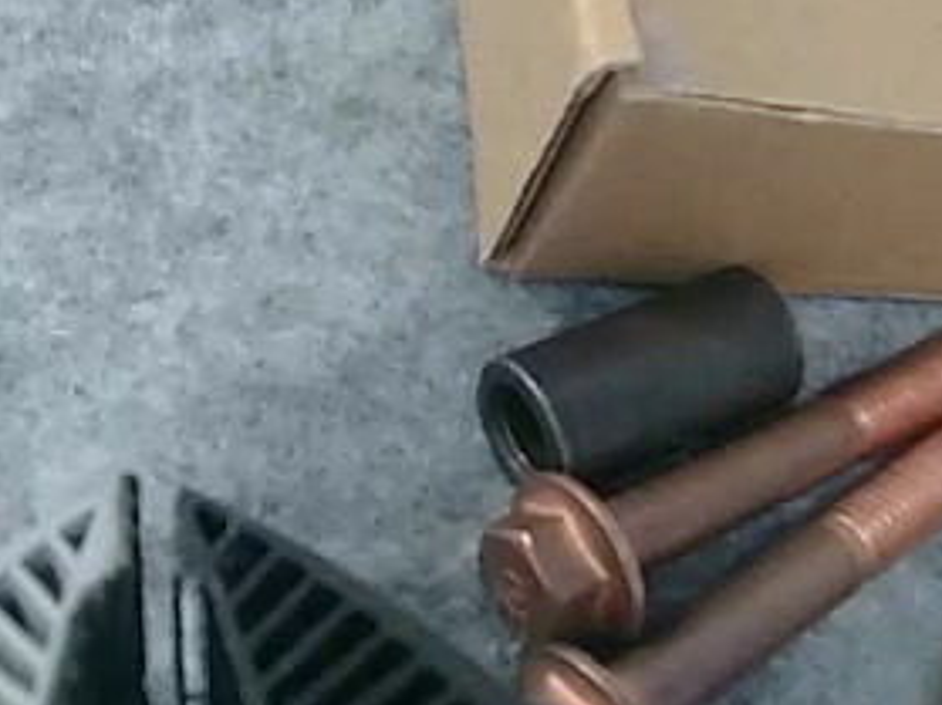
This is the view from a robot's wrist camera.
- the dark sleeve at (639, 376) how wide
Measure in inches.
- 0.7 in
- Tell me the distance from the camera to the dark sleeve at (639, 376).
Options: 6.7 in | 4.1 in | 11.1 in | 2.4 in
- 6.7 in
- How long is the dark sleeve at (639, 376) in reality?
Options: 0.4 in | 1.5 in | 3.1 in | 0.7 in
- 1.5 in
